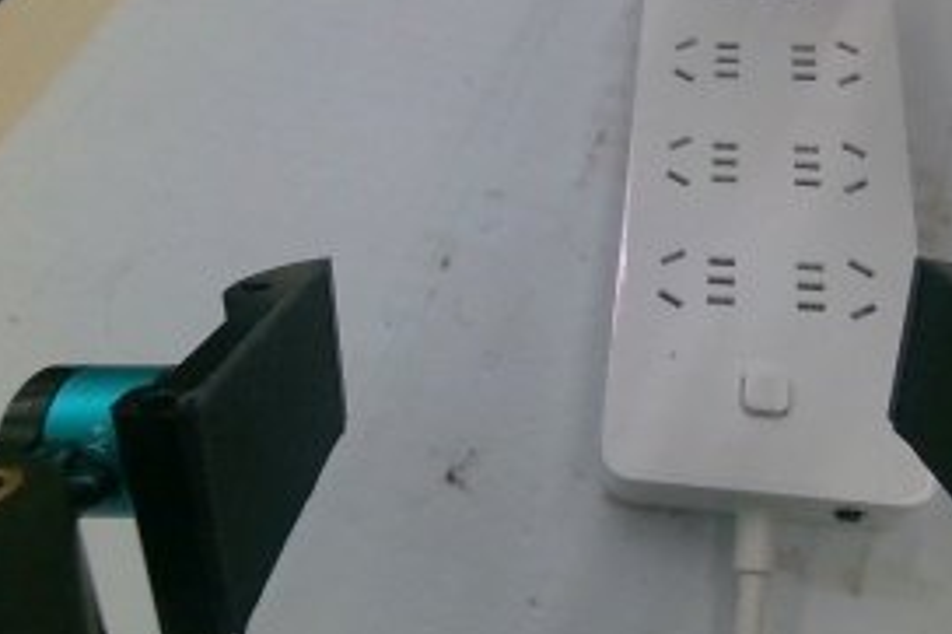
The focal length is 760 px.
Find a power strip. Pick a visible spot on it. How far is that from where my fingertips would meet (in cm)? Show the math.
Where the fingertips would meet: pixel (614, 344), depth ≈ 11.4 cm
Power strip: pixel (768, 229), depth ≈ 22.8 cm
Ahead = object depth − fingertip depth = 22.8 − 11.4 = 11.4 cm
Right of the fingertips ≈ 5.6 cm
Down from the fingertips ≈ -2.7 cm
Straight-line distance = √(ahead² + right² + down²) = √(11.4² + 5.6² + (-2.7)²) = 13.0 cm
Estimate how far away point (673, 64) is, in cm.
25.9
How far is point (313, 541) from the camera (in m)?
0.230
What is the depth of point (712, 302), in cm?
21.9
